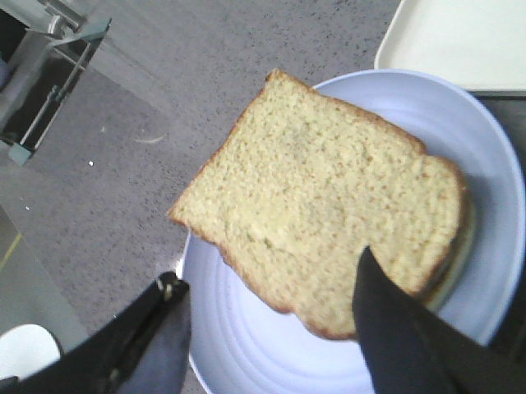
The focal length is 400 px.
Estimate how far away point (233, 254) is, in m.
0.221
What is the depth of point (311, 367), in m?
0.234
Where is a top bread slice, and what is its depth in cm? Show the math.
Location: (313, 180)
Opposite edges: (262, 299), (390, 123)
Size in pixels = √((390 - 262)² + (299 - 123)²) = 218 px
Real size ≈ 11.1 cm
Distance = focal length × real size / size in pixels = 400 × 11.1 / 218 = 20.4 cm
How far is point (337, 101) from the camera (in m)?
0.232
